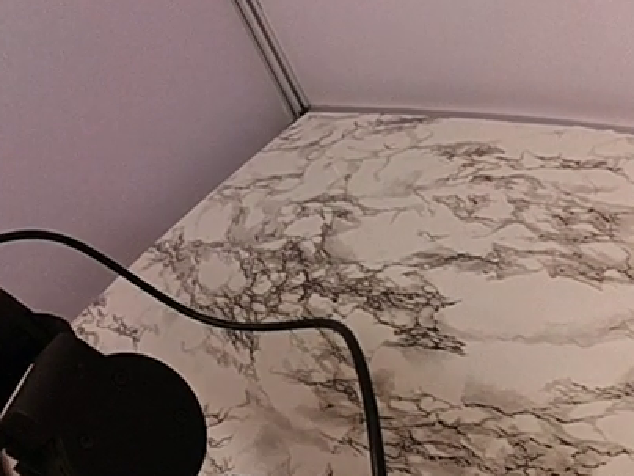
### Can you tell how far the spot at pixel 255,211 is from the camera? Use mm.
Around 729 mm

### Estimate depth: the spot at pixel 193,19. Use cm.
Around 86.6 cm

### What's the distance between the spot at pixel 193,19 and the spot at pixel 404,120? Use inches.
Around 16.2 in

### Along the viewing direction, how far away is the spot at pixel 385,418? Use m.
Around 0.384 m

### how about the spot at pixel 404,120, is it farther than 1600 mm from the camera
No

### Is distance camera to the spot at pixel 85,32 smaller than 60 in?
Yes

